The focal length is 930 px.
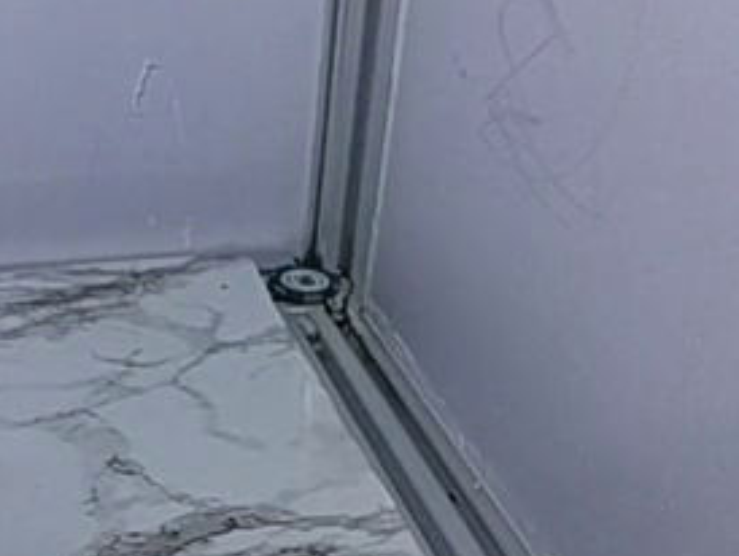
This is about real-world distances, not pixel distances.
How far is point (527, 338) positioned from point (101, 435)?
0.573 feet

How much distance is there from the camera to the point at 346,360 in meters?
0.45

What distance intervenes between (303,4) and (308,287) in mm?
152

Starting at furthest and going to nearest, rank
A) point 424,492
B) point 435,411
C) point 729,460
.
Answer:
point 435,411
point 424,492
point 729,460

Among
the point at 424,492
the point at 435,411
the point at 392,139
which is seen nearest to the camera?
the point at 424,492

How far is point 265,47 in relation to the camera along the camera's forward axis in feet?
1.59

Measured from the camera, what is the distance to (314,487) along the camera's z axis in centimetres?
33.1

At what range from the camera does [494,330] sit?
0.40 metres

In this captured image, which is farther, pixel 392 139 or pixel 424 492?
pixel 392 139

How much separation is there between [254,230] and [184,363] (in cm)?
15.1

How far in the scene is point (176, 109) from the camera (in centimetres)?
48.0

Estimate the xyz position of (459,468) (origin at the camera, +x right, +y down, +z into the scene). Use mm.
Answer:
(38, 78, 378)

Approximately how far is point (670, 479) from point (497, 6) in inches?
8.08

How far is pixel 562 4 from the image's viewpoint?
34.0 centimetres

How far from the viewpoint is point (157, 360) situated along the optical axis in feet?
1.29

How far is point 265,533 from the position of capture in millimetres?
307

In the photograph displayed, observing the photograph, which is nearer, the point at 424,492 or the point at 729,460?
the point at 729,460

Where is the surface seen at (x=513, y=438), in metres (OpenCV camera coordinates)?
(0.062, 0.068, 0.390)

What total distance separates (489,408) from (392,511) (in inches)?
3.89

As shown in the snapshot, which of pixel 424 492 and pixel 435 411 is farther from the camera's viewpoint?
pixel 435 411

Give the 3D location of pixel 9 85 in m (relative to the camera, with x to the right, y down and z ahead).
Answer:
(-0.180, -0.098, 0.438)

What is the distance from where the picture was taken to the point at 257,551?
0.30 metres

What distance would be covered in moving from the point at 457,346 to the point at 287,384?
88 millimetres
